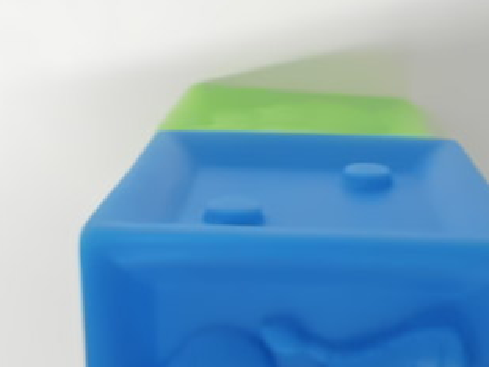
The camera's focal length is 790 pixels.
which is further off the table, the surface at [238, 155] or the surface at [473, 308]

Of the surface at [238, 155] and the surface at [473, 308], the surface at [473, 308] is higher.

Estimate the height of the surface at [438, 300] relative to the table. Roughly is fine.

Relative to the table, the height of the surface at [438, 300] is 10 cm.

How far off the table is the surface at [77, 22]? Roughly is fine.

The surface at [77, 22] is 0 cm above the table.

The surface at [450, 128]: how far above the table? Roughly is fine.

Relative to the table, the height of the surface at [450, 128] is 0 cm.

